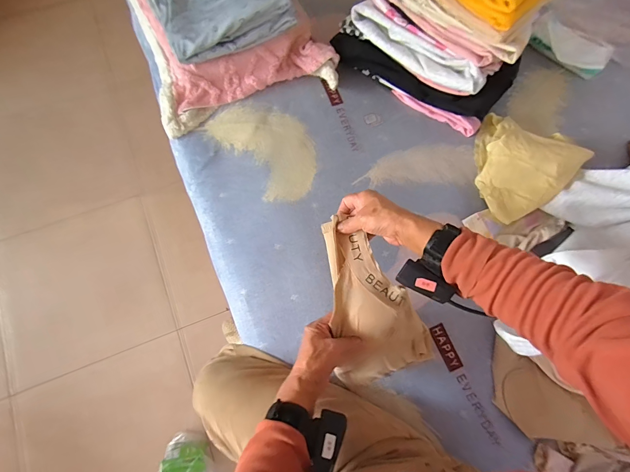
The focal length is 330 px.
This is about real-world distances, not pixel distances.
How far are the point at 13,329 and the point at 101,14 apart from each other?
5.098 feet

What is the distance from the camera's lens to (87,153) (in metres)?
1.479

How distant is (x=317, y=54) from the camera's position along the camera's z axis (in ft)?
2.232

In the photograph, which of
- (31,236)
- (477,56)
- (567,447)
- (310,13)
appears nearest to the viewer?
(567,447)

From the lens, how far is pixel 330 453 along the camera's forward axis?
37.4cm

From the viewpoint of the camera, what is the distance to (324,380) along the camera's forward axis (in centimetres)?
44.0

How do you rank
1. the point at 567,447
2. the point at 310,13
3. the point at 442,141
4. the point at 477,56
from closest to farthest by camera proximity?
the point at 567,447, the point at 477,56, the point at 442,141, the point at 310,13

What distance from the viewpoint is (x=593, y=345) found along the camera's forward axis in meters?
0.285

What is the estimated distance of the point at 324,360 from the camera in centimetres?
44.0

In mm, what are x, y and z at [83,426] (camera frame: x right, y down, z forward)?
(-903, 741, 1268)

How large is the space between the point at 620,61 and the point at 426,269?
2.829 ft

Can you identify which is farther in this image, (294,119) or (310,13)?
(310,13)

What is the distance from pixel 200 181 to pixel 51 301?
115.4cm

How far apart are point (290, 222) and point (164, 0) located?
0.538 m

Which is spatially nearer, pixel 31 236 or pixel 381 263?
pixel 381 263

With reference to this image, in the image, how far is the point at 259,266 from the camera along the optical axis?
0.597 metres

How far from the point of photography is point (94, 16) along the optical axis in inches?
65.31

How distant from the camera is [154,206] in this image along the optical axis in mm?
1348

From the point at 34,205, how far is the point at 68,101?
1.961ft

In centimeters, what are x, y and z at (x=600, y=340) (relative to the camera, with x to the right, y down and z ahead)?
(24.7, 9.0, 28.1)

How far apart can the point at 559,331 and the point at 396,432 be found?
26.0cm

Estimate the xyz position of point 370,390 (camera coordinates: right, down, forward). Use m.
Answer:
(0.092, 0.258, 0.544)

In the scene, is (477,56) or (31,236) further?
(31,236)
